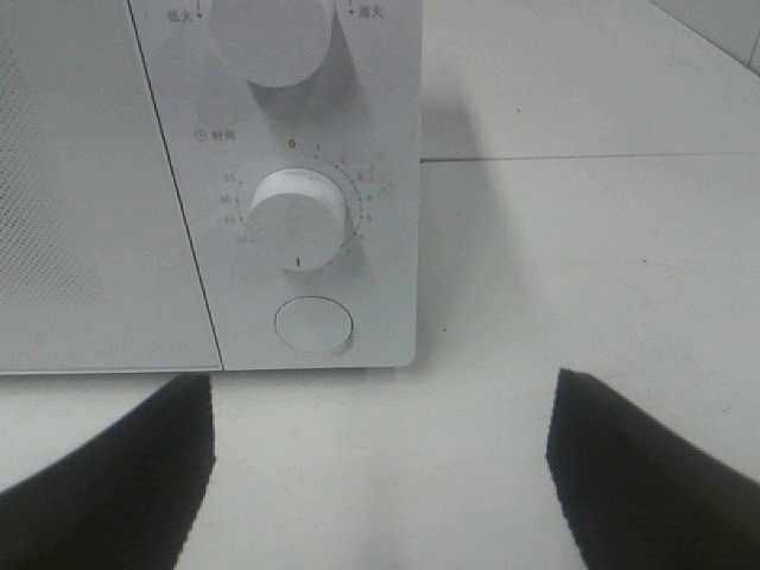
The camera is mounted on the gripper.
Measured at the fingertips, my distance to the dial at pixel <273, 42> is 12.2 centimeters.
